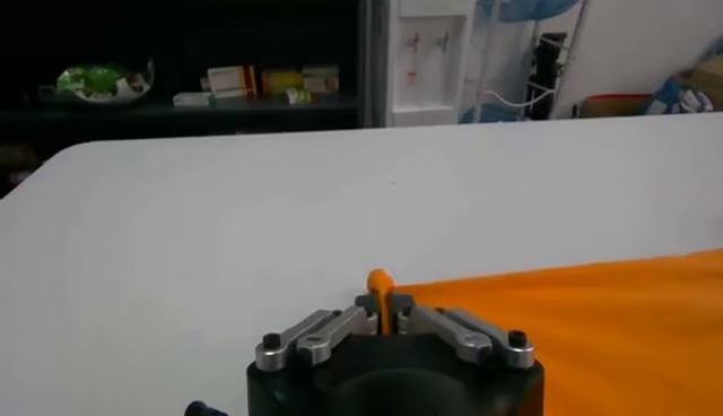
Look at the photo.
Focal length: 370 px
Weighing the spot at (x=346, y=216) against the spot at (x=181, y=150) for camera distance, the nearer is the spot at (x=346, y=216).
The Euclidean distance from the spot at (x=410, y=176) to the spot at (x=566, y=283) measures 6 inches.
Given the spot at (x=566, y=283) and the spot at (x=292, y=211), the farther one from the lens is the spot at (x=292, y=211).
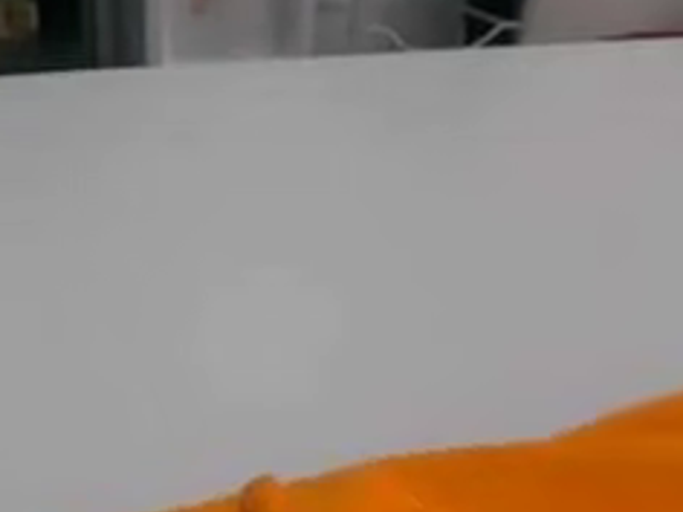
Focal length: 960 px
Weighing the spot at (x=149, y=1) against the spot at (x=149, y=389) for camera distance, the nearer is the spot at (x=149, y=389).
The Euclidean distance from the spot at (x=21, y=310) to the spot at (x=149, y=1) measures 48 inches.
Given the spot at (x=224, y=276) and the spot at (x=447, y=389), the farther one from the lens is the spot at (x=224, y=276).
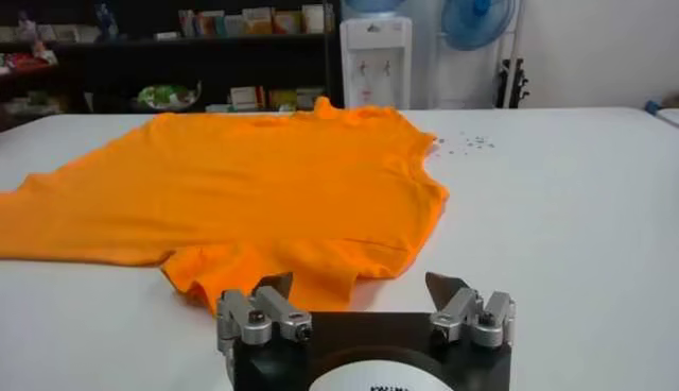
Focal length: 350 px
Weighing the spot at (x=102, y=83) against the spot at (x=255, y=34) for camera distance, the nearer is the spot at (x=255, y=34).
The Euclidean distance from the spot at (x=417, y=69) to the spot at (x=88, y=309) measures 70 inches.
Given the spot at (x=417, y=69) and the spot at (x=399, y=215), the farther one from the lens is the spot at (x=417, y=69).
